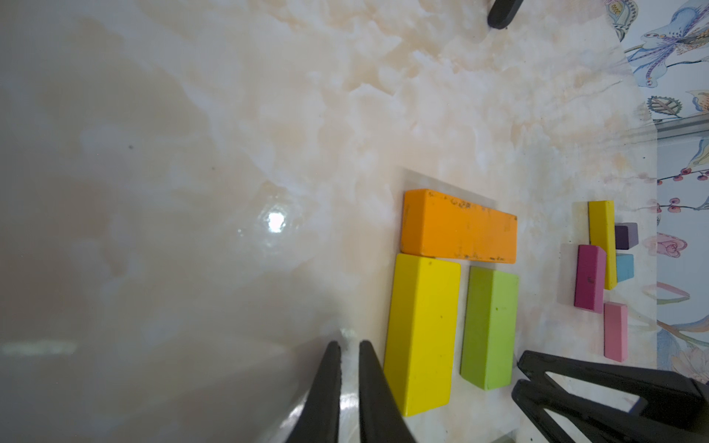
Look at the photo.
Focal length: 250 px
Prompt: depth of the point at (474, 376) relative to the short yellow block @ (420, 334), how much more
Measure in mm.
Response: Approximately 32 mm.

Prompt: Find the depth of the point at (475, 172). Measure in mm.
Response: 155 mm.

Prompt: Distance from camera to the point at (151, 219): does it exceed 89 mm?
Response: no

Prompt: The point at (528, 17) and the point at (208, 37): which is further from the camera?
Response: Farther: the point at (528, 17)

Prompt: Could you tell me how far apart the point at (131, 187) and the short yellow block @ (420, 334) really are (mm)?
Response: Around 109 mm, point to point.

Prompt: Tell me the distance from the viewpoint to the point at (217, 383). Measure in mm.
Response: It's about 76 mm away.

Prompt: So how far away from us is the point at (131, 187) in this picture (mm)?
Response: Depth: 66 mm.

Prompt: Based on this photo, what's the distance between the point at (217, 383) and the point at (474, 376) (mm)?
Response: About 129 mm.

